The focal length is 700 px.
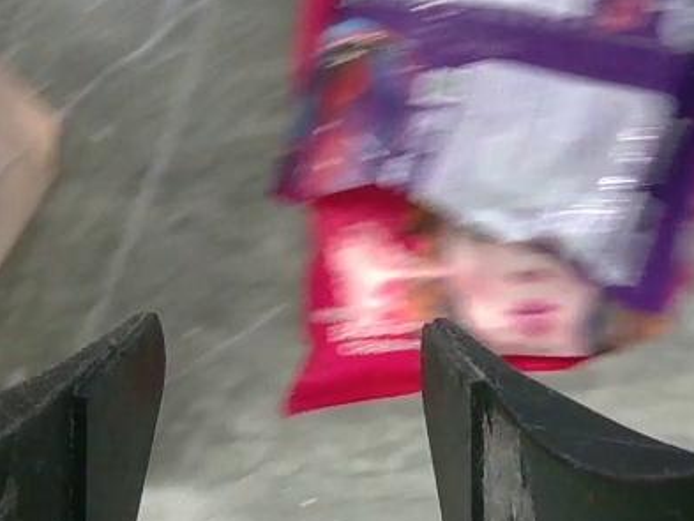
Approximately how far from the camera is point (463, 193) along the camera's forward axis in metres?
0.228

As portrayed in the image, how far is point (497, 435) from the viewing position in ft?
0.294

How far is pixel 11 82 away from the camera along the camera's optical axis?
1.129 feet

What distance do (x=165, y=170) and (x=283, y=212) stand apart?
6.3cm

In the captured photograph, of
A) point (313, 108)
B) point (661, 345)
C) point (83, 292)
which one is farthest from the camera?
point (83, 292)

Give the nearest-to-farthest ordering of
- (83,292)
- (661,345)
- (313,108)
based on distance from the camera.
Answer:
(313,108) → (661,345) → (83,292)

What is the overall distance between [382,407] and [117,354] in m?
0.216

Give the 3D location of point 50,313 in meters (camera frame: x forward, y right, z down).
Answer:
(0.342, -0.149, 0.027)

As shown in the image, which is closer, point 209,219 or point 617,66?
point 617,66

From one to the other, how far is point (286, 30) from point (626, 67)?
0.542ft

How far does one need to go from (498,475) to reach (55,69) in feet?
1.076

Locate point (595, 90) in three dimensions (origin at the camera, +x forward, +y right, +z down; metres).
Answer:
(0.218, 0.078, -0.053)

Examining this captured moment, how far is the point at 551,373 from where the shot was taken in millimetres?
307

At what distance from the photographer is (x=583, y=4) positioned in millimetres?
224

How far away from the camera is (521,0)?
0.753 ft

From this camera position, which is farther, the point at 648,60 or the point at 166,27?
the point at 166,27

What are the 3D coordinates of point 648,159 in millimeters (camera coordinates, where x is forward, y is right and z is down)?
(216, 93, -31)

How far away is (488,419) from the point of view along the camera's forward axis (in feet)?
0.307

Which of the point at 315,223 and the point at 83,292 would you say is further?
the point at 83,292

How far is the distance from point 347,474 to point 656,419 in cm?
13.6

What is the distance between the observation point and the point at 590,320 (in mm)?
241

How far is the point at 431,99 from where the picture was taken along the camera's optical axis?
23.4cm

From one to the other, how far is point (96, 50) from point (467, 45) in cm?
19.9
